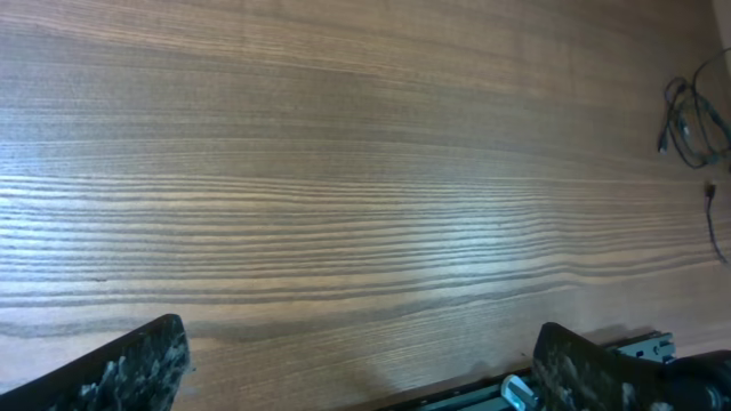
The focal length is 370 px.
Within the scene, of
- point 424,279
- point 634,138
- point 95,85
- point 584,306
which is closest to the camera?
point 95,85

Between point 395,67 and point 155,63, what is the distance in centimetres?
24.8

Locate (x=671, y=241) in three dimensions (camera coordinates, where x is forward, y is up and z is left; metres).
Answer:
(0.587, -0.056, -0.488)

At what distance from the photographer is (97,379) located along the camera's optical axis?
0.065 m

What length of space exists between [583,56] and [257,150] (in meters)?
0.526

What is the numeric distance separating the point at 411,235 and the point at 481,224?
0.318ft

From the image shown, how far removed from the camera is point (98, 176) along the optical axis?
0.301 m

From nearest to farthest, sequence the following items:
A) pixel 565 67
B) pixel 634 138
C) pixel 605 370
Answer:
pixel 605 370, pixel 565 67, pixel 634 138

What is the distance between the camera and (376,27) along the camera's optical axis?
0.431 m

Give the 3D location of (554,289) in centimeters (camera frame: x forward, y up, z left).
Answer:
(47.4, -10.6, -24.2)

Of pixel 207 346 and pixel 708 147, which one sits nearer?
pixel 207 346

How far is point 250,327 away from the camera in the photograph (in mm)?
327

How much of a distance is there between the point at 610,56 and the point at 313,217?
57.1cm

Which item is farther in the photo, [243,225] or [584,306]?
[584,306]

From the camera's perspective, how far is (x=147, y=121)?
321 millimetres

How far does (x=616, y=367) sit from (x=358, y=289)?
12.26 inches

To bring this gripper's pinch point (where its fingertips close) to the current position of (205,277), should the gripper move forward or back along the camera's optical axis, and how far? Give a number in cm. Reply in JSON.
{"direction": "forward", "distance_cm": 22.4}

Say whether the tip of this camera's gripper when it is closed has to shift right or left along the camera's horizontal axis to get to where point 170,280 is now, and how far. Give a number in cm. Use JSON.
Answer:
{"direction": "left", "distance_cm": 16.3}

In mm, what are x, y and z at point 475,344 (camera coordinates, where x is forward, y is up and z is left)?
(415, -154, -123)

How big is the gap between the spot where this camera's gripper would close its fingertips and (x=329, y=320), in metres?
0.273

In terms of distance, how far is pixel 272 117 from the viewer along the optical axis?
0.365 meters

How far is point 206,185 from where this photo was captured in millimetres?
332

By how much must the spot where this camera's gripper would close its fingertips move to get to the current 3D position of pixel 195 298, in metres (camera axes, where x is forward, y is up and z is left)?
(0.219, -0.045, 0.144)

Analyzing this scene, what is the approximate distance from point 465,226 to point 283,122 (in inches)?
9.23

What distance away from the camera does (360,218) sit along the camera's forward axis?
385 mm

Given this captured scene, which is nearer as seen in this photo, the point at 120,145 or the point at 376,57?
the point at 120,145

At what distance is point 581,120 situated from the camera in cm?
54.8
